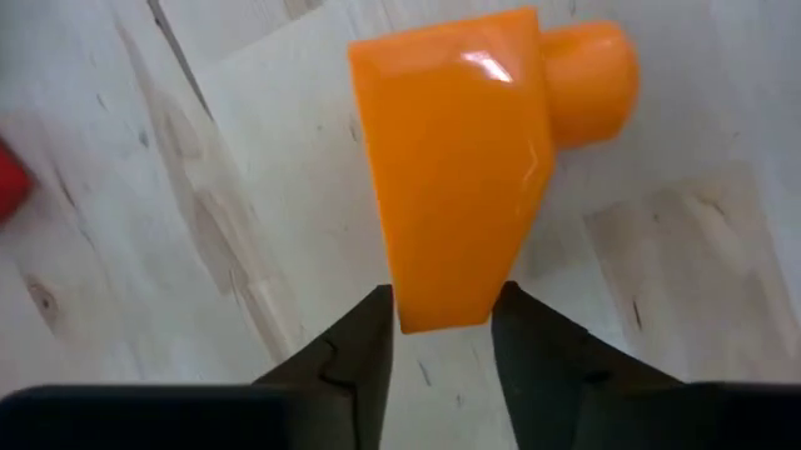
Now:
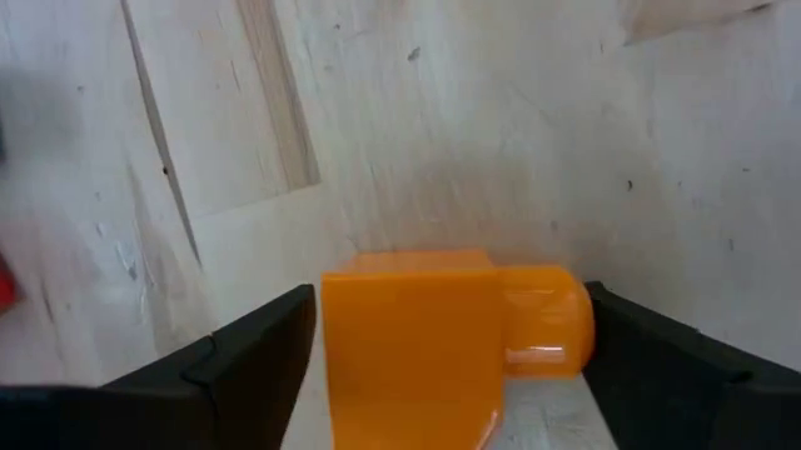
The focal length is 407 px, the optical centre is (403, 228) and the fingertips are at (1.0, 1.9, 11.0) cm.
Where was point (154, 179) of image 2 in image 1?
[147, 32]
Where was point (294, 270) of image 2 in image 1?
[309, 98]
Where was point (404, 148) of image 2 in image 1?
out of view
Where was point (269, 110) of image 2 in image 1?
out of view
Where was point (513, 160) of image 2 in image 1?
out of view
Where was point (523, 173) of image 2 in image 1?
out of view
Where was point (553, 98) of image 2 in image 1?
out of view
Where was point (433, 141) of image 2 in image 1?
out of view
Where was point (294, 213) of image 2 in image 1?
[299, 40]
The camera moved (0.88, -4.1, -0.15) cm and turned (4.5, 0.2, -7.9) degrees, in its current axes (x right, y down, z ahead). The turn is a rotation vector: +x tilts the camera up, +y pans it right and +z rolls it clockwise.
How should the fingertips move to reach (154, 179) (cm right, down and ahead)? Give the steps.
In image 1: (147, 32)
Lens distortion: small
Without the rotation = (147, 32) rotated by (-4.5, -0.2, 7.9) degrees = (181, 38)
Shift in y = 38 - 179 = -141 px
Pixels from centre = 38 - 228 = -190 px
Depth = (focal length * move down - pixels from centre * move ahead) / shift = (407 * (-4.1) - (-190) * (-0.15)) / (-141) = (-1668.7 - 28.5) / (-141) = -1697.2 / (-141) = 12.0 cm
Right of the camera = (x - centre x) * depth / focal length = (154 - 403) * 12.0 / 407 = -7.3 cm
Down from the camera = (y - centre y) * depth / focal length = (179 - 228) * 12.0 / 407 = -1.4 cm
Offset = (right, down, depth) - fingertips = (-7.3, -1.4, 12.0) - (1.0, 1.9, 11.0) = (-8.3, -3.3, 1.0) cm
Would closing now pinch that exact spot? no
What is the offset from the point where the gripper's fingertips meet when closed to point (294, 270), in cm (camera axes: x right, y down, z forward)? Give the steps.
In image 1: (309, 98)
Lens distortion: small
Without the rotation = (309, 98) rotated by (-4.5, -0.2, 7.9) degrees = (326, 121)
Shift in y = 121 - 270 = -149 px
Pixels from centre = 121 - 228 = -107 px
Depth = (focal length * move down - pixels from centre * move ahead) / shift = (407 * (-4.1) - (-107) * (-0.15)) / (-149) = (-1668.7 - 16.05) / (-149) = -1684.75 / (-149) = 11.3 cm
Right of the camera = (x - centre x) * depth / focal length = (294 - 403) * 11.3 / 407 = -3.0 cm
Down from the camera = (y - centre y) * depth / focal length = (270 - 228) * 11.3 / 407 = 1.2 cm
Offset = (right, down, depth) - fingertips = (-3.0, 1.2, 11.3) - (1.0, 1.9, 11.0) = (-4.0, -0.7, 0.3) cm
Would closing now pinch that exact spot? maybe
